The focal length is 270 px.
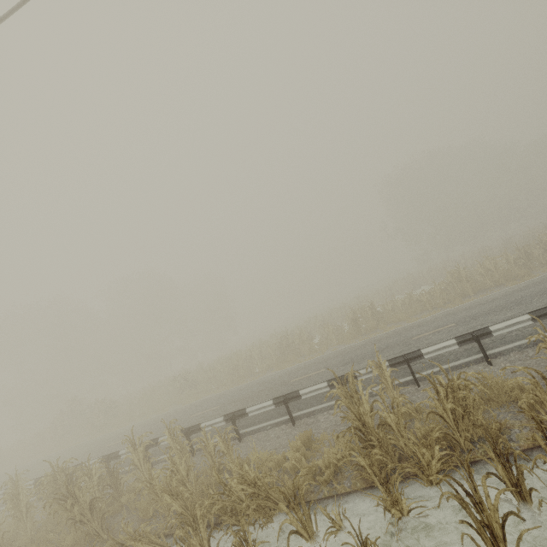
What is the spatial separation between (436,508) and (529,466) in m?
1.72

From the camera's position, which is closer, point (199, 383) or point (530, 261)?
point (530, 261)

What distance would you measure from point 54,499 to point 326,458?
22.4ft

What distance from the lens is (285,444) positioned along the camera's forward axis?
8.00m

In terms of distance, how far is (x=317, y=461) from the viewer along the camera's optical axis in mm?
6039

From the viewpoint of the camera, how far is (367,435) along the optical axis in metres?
5.30

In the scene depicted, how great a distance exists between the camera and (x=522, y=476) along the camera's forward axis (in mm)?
3904

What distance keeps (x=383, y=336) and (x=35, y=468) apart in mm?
23380

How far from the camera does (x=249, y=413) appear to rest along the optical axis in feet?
31.7

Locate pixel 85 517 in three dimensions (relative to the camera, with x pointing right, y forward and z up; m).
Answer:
(-4.72, 6.88, -6.13)

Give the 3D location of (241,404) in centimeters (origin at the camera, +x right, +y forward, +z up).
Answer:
(-150, 1277, -613)

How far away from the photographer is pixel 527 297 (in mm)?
11023

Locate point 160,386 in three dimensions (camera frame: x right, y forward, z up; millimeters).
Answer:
(-11290, 27266, -11290)

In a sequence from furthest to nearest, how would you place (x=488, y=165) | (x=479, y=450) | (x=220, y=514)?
(x=488, y=165) > (x=220, y=514) > (x=479, y=450)

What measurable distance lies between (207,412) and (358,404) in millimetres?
10631

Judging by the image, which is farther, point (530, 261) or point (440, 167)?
point (440, 167)

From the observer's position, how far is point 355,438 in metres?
5.22

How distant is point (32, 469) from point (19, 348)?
2778 centimetres

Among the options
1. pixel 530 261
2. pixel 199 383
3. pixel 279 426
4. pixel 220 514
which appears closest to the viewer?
pixel 220 514
